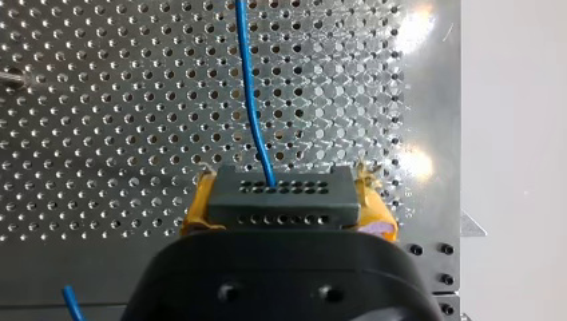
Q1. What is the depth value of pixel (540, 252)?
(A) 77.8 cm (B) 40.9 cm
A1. (B)

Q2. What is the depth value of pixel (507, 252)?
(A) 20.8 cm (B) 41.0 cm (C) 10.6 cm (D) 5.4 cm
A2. (B)

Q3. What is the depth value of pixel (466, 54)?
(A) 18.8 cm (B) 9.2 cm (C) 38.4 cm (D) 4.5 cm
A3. (C)

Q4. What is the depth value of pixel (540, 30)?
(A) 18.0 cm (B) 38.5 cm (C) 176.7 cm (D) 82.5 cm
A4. (B)

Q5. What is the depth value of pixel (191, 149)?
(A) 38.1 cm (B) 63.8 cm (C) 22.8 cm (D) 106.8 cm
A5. (A)

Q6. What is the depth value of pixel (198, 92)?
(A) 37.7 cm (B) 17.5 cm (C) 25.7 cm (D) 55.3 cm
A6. (A)

